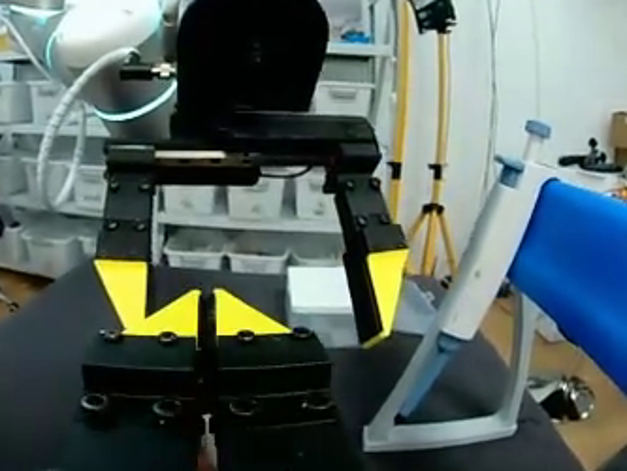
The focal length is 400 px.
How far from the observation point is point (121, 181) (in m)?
0.156

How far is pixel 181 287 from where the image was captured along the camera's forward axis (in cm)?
64.6

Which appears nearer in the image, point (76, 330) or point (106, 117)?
point (106, 117)

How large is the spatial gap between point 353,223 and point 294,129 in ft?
0.171

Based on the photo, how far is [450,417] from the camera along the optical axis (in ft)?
1.279

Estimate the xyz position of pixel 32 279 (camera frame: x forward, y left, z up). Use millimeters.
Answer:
(1950, 1630, -350)

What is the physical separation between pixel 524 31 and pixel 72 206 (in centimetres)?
302.5

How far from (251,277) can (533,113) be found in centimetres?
248.8

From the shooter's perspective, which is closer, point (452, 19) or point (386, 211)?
point (386, 211)

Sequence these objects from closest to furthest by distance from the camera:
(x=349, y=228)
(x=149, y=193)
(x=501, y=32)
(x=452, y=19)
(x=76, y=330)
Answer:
(x=149, y=193), (x=349, y=228), (x=76, y=330), (x=452, y=19), (x=501, y=32)

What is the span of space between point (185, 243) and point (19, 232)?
0.969 m

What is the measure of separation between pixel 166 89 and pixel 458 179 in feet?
7.734

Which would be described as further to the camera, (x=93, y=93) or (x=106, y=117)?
(x=106, y=117)

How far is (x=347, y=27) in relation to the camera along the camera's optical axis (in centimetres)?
210.6

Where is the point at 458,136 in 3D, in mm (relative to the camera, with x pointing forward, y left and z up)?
(2340, -935, 561)

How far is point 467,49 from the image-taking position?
220.0 cm

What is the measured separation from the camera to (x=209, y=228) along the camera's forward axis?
207.2 cm

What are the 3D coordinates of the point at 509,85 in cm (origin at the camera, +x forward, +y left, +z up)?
(229.9, -136.3, 87.9)

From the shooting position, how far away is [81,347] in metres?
0.433

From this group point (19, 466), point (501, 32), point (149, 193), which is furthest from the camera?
point (501, 32)

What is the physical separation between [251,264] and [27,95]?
153.1 cm

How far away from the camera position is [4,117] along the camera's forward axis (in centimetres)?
157.6

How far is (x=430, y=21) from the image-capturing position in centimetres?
180.3
